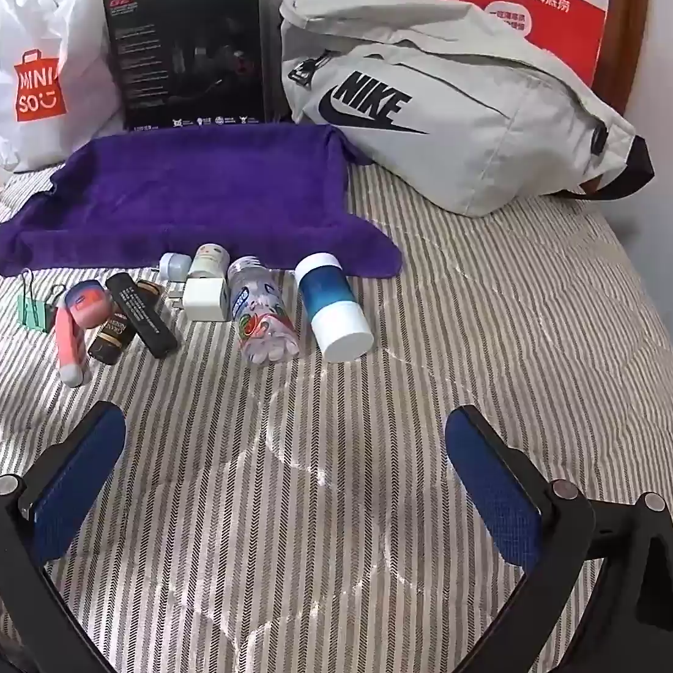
the white-capped blue cylindrical container at (338, 321) grip opening: 3.4 cm
nearer of the purple towel at (263, 191) and the white-capped blue cylindrical container at (338, 321): the white-capped blue cylindrical container
object length the white-capped blue cylindrical container at (338, 321): 8.0 cm
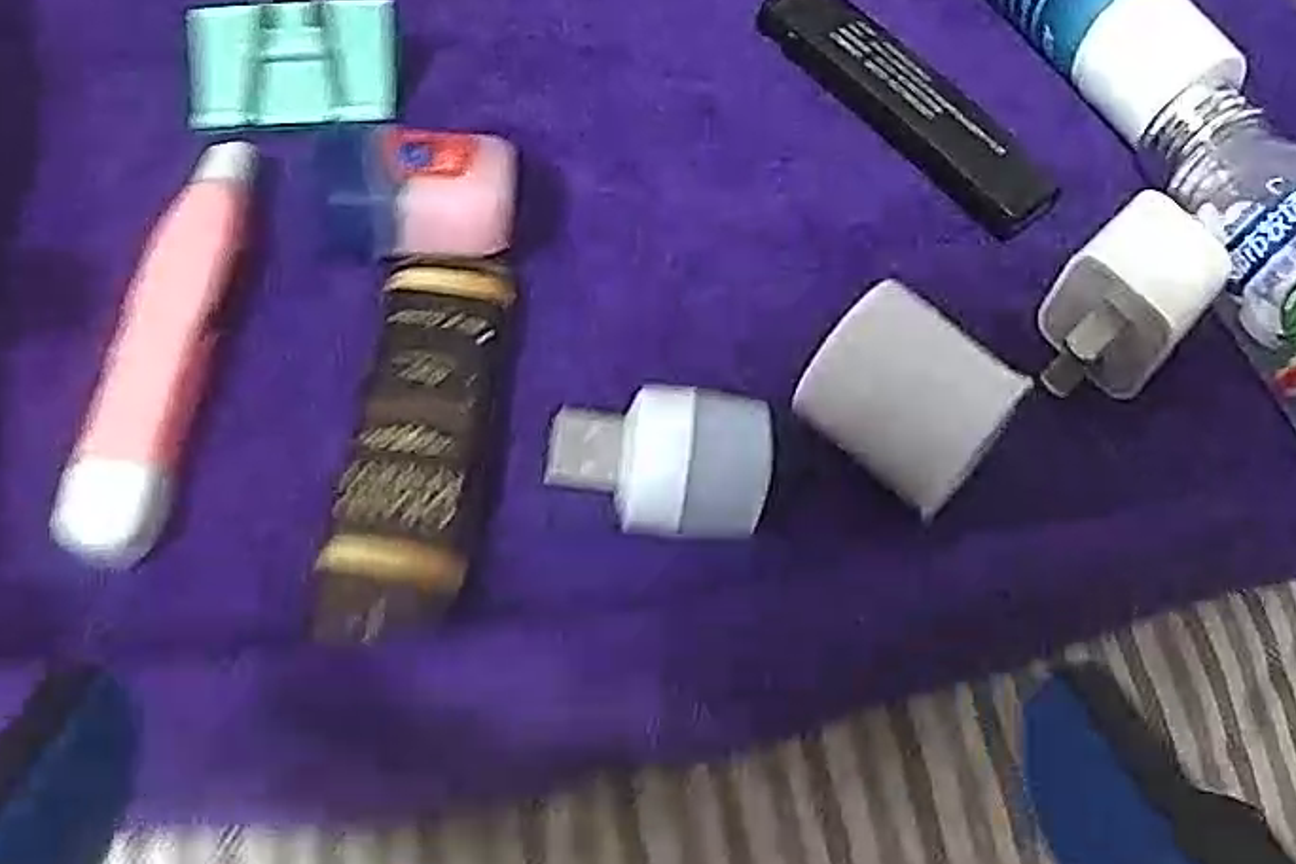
the white roll at (899, 381) grip opening: 3.3 cm
nearer of the clip at (298, 57) and the white roll at (899, 381): the white roll
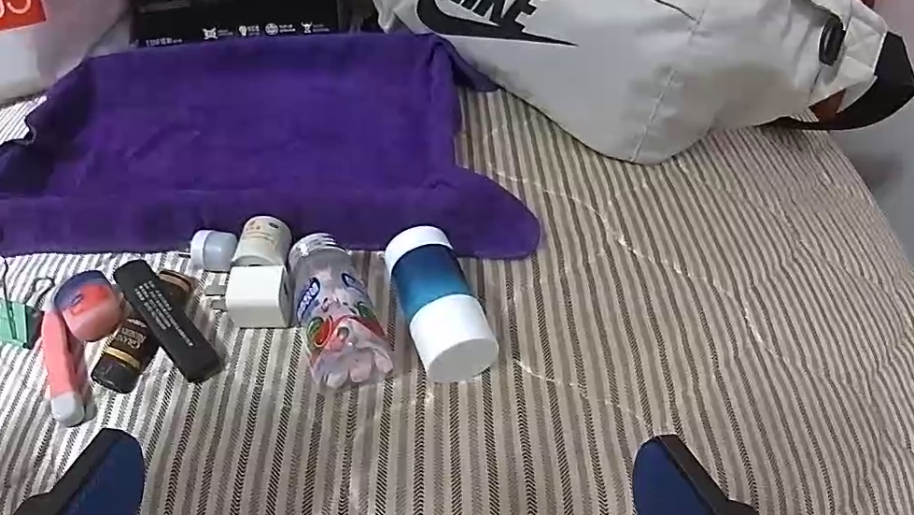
the white charger at (256, 298) grip opening: 3.4 cm
nearer of the white-capped blue cylindrical container at (453, 336) and the purple towel at (333, 134): the white-capped blue cylindrical container
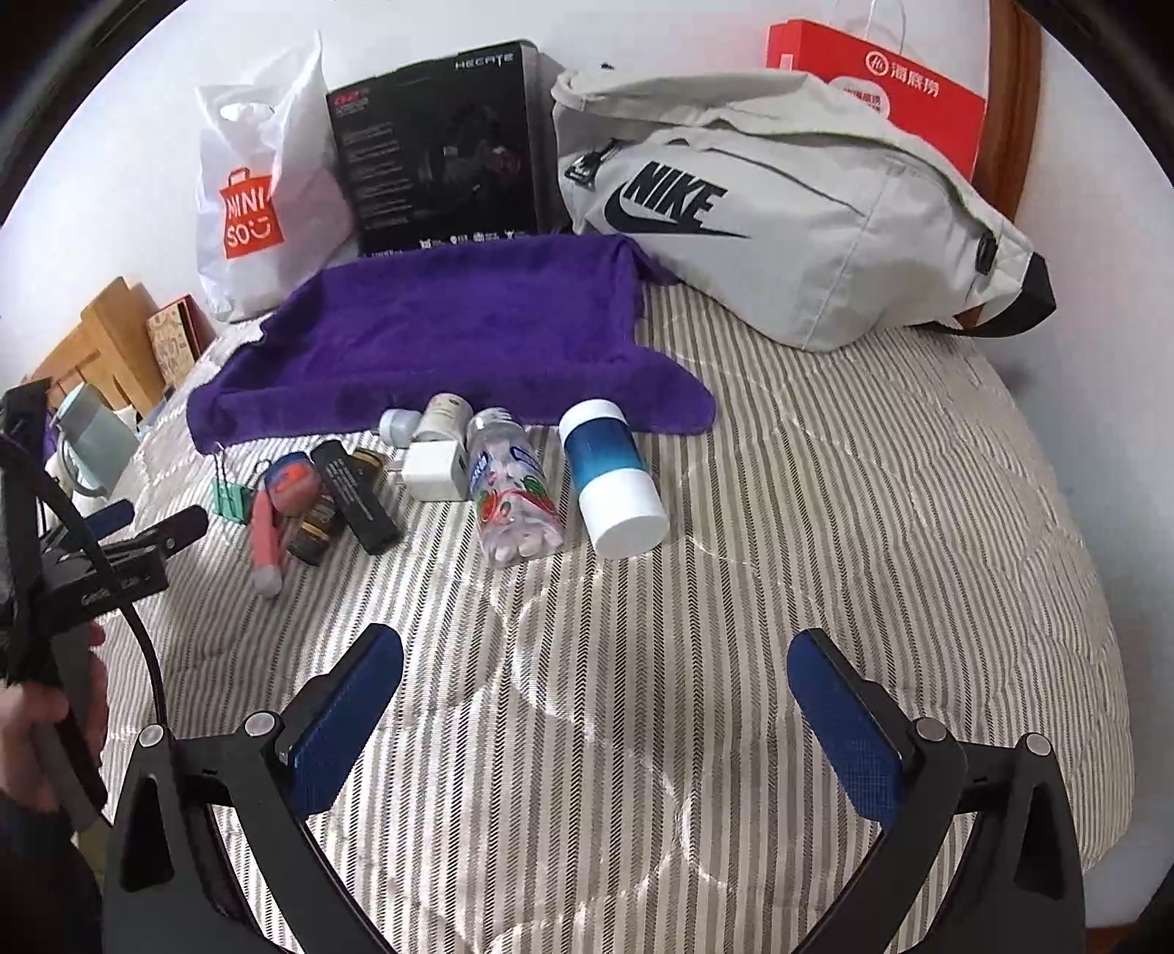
the blue-and-white canister at (625, 518) grip opening: 3.2 cm
nearer of the blue-and-white canister at (625, 518) and the white charger at (434, 465): the blue-and-white canister
